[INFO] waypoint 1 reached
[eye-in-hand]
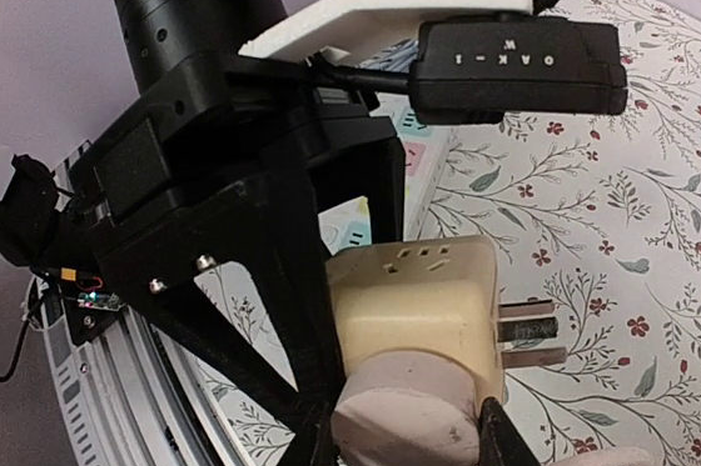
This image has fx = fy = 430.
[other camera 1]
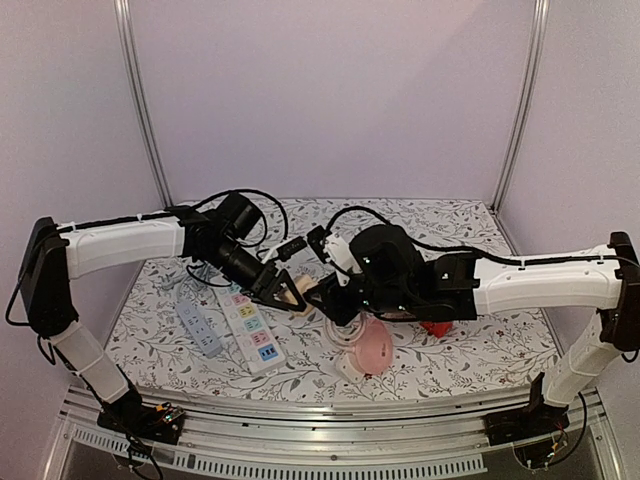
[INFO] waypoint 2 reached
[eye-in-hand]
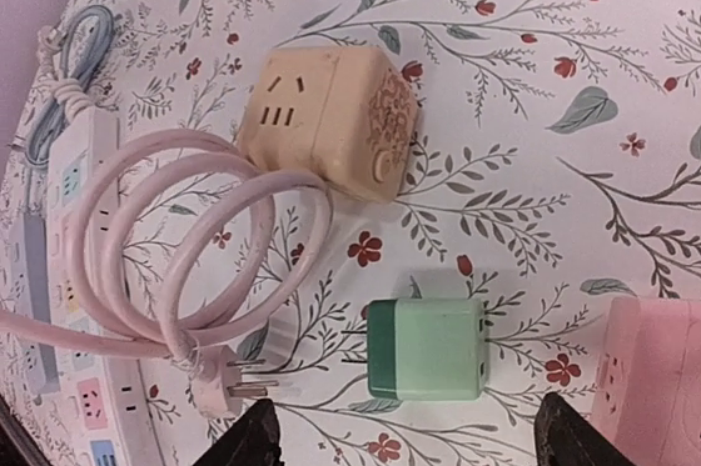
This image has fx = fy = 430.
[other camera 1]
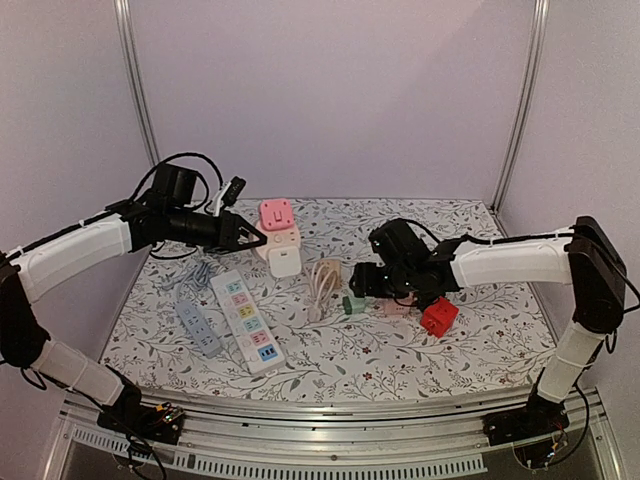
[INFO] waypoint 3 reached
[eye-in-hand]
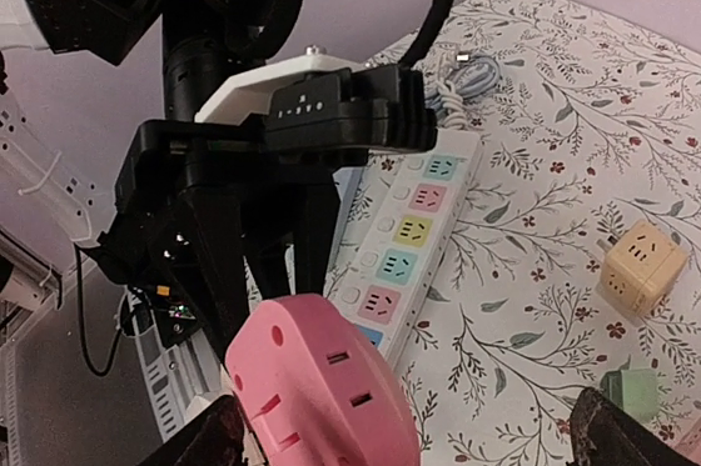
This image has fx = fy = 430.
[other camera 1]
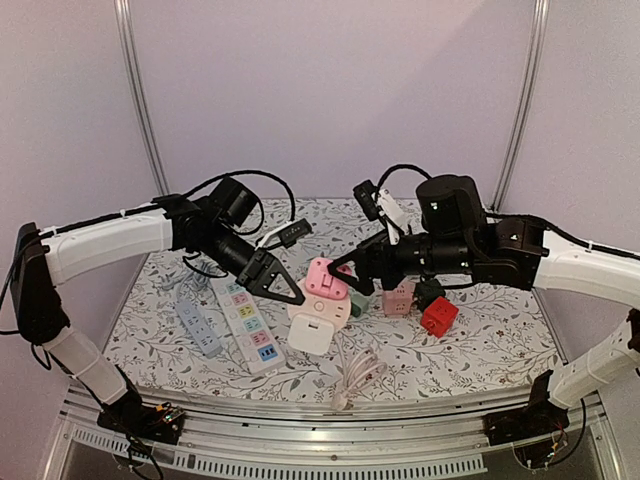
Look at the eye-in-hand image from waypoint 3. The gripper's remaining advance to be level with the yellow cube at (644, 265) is 8 inches.
